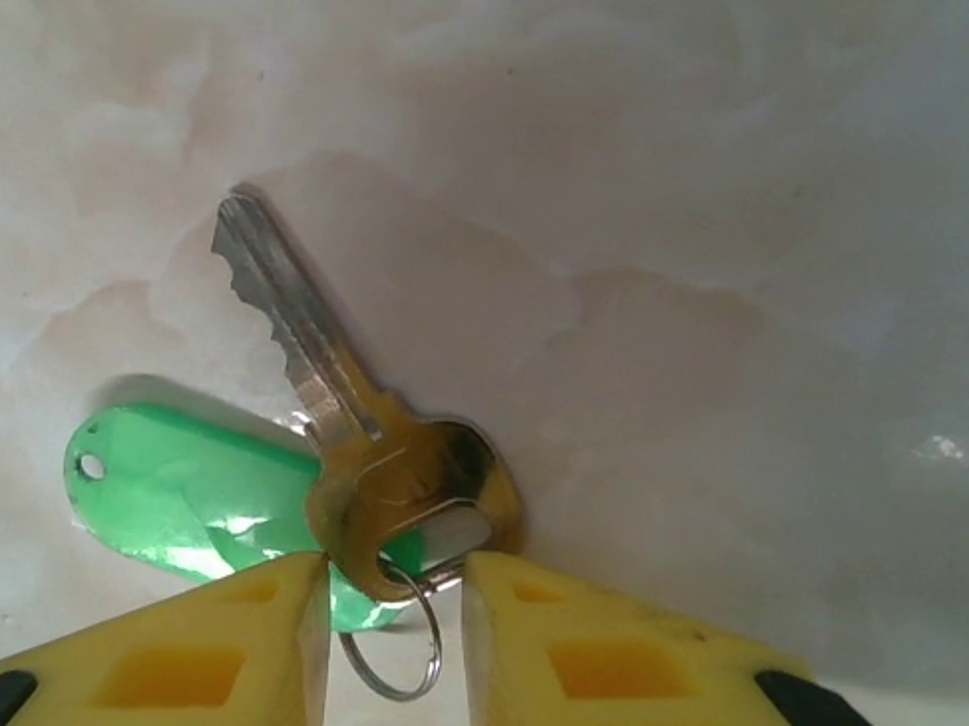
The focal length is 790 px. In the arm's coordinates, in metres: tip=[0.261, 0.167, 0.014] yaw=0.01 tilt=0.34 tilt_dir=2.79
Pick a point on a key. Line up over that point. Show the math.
Key: pixel (335, 392)
Going straight down, the gripper lands at: (404, 575)
Error right in the image: about -0.009 m
Error up in the image: about 0.022 m
Image right, in the arm's axes = (cos(yaw), sin(yaw)) = (cos(0.01), sin(0.01)) = (1.000, 0.010)
Image up, in the arm's axes = (-sin(yaw), cos(yaw)) = (-0.010, 1.000)
Move = error right * image right + error up * image up = -0.009 * (1.000, 0.010) + 0.022 * (-0.010, 1.000) = (-0.009, 0.022) m
Target = tip + move = (0.261, 0.167) + (-0.009, 0.022) = (0.252, 0.189) m
Length of the move = sqrt((-0.009)^2 + 0.022^2) = 0.024 m
Lined up to begin with (within 0.02 m)? 0.024 >= 0.02, so no
